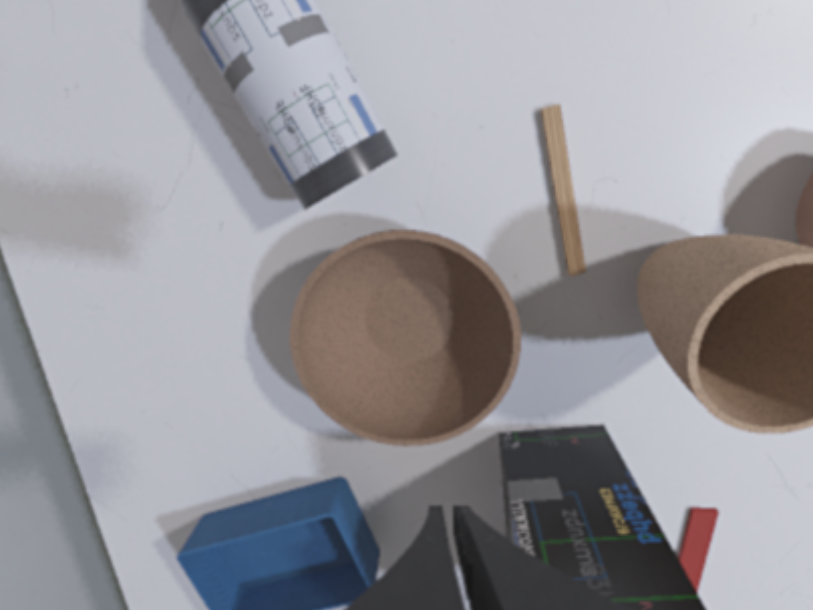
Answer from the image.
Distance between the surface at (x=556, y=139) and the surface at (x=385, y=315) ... 14 centimetres
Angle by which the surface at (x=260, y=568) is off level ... 0 deg
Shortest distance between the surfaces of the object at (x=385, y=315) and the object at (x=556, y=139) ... 5 centimetres
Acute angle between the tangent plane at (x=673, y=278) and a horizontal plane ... 85 deg
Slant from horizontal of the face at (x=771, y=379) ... 86 deg
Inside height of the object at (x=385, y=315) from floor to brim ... 5 centimetres
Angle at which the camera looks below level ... 72 deg
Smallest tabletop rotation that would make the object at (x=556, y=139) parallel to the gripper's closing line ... 75 deg
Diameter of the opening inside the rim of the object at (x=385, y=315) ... 12 centimetres
